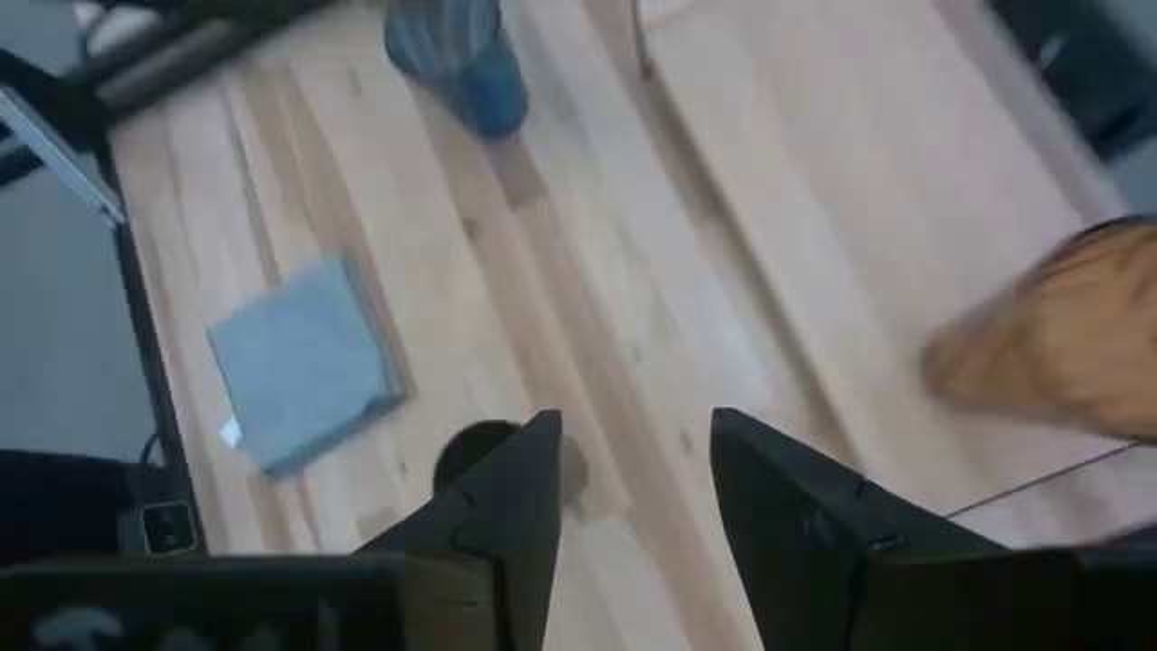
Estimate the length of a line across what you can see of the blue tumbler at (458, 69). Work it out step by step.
Physical size ~ 9.3 cm
Endpoints: (400, 69), (519, 69)
Size in pixels = 519 - 400 = 119 px
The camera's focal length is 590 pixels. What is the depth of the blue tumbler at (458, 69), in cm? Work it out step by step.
Depth = focal length * physical size / size in pixels = 590 * 9.3 / 119 = 46.1 cm
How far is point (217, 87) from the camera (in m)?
0.600
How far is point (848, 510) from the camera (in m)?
0.067
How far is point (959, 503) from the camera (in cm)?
36.9
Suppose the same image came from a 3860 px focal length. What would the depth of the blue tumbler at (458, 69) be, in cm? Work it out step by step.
Depth = focal length * physical size / size in pixels = 3860 * 9.3 / 119 = 301.7 cm
